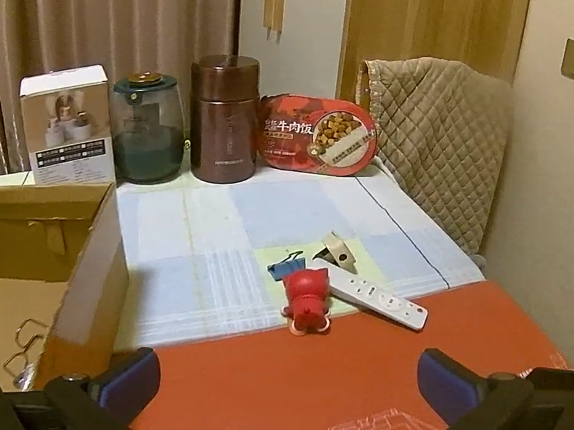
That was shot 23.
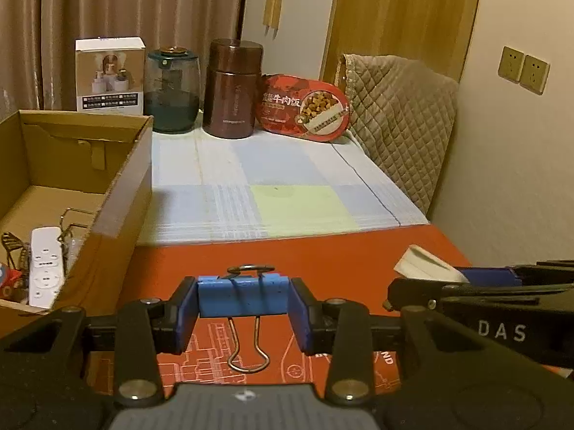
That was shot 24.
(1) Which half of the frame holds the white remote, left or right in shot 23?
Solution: right
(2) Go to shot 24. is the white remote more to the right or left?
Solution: left
